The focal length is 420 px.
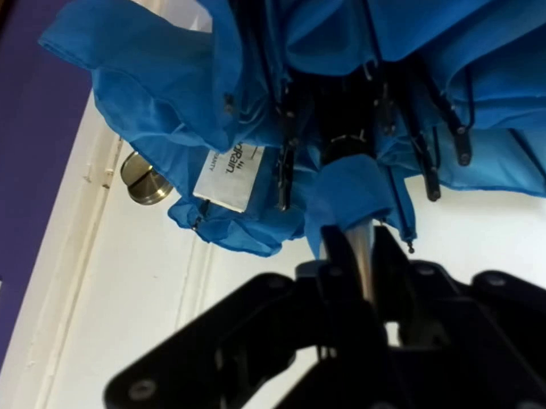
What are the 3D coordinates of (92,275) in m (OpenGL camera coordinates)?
(-0.167, -0.066, -0.389)

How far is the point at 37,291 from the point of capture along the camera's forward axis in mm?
397

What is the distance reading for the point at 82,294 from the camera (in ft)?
1.266

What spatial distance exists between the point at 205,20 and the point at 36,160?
0.881 feet

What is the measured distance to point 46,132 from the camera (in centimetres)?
53.0

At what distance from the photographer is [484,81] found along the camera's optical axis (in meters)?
0.159

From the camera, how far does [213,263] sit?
1.122 ft

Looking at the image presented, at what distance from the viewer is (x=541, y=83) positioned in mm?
152

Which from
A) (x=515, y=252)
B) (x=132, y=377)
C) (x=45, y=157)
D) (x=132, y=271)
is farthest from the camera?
(x=45, y=157)

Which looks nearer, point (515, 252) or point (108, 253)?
point (515, 252)

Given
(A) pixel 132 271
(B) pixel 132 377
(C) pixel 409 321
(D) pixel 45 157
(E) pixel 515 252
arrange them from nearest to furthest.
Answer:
(B) pixel 132 377, (C) pixel 409 321, (E) pixel 515 252, (A) pixel 132 271, (D) pixel 45 157

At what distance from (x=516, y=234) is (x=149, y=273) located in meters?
0.284

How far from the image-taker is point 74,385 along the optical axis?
1.163 feet

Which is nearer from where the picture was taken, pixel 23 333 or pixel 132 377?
pixel 132 377

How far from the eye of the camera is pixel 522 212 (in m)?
0.274

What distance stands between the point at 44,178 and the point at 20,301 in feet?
0.484

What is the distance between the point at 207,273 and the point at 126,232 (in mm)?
100

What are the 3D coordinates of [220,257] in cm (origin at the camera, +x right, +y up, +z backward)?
(-4.3, -4.3, -34.1)

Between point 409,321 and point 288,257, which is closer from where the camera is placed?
point 409,321

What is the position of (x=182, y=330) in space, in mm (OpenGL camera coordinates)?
(-22, -31, -101)

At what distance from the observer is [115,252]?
0.386 m

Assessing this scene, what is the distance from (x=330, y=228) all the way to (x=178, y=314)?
21.5cm

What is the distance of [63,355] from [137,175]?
0.172 meters
